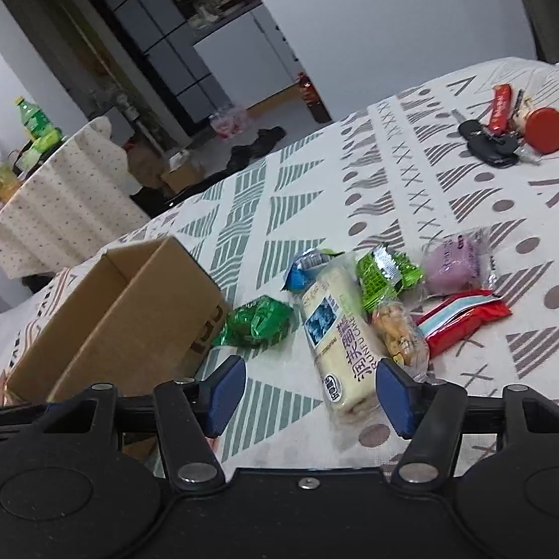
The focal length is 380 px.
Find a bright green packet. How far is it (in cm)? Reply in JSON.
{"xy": [257, 322], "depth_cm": 27.4}
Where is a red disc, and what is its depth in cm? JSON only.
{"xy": [546, 128], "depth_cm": 25.5}
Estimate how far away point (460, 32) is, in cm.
112.3
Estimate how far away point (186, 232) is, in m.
0.552
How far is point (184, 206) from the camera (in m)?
0.631
